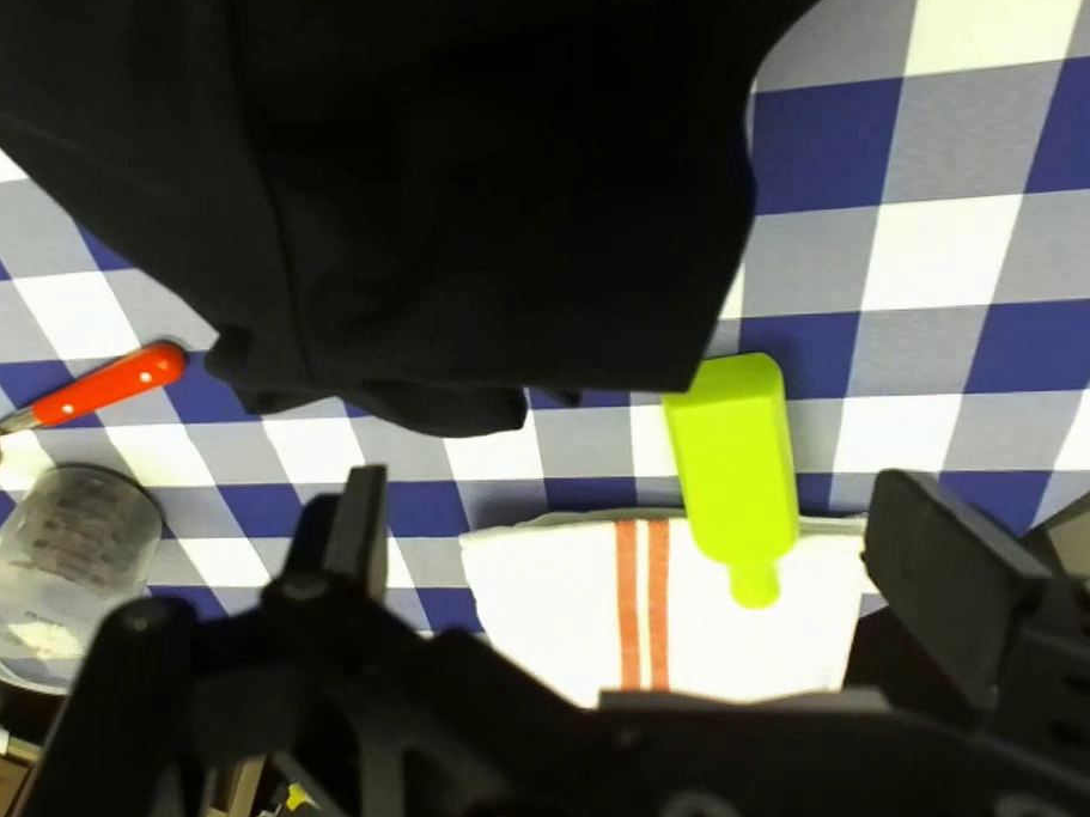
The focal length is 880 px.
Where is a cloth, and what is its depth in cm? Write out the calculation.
Location: (609, 610)
Endpoints: (479, 613), (860, 601)
Apparent span = √((860 − 479)² + (613 − 601)²) = 381 px
True span ≈ 18.1 cm
Depth = focal length × true span / apparent span = 880 × 18.1 / 381 = 41.8 cm
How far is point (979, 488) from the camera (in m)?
0.367
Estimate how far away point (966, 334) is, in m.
0.312
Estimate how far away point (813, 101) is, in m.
0.260
